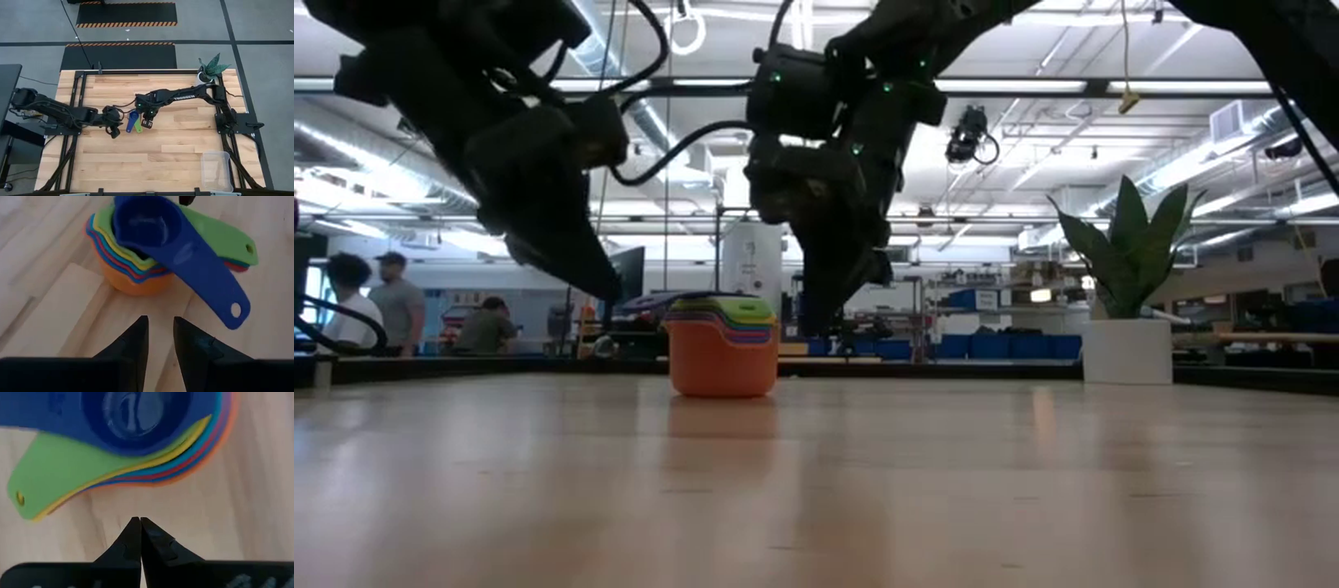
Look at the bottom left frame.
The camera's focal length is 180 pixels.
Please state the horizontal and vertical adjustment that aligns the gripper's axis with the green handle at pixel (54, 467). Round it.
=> 2 inches left, 1 inch up.
